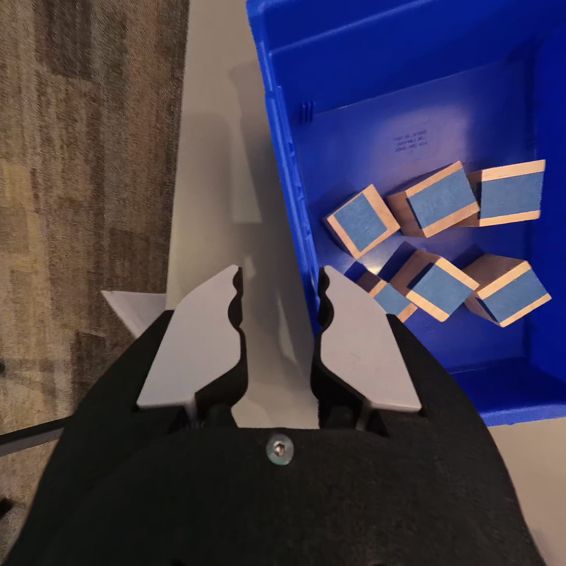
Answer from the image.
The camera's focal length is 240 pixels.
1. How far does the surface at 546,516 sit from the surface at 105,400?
490 millimeters
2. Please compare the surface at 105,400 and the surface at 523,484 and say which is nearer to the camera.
the surface at 105,400
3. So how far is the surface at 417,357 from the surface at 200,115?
233 millimeters
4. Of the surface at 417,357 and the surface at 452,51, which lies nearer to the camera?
the surface at 417,357
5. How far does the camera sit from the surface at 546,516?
283 millimeters
